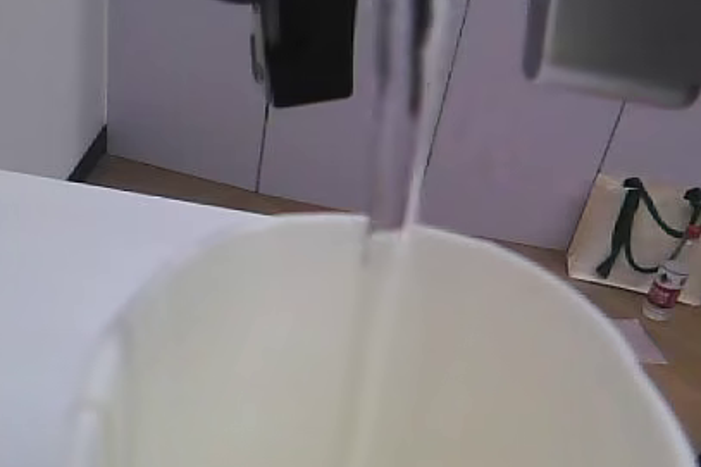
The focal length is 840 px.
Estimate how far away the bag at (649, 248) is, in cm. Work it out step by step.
True span ≈ 25.1 cm
Endpoints: (640, 291), (664, 187)
Apparent span = sqrt((664 - 640)^2 + (291 - 187)^2) = 107 px
Distance = focal length * true span / apparent span = 840 * 25.1 / 107 = 197.0 cm
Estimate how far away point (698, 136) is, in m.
1.969
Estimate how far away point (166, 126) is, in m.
2.011
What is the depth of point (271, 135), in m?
1.992
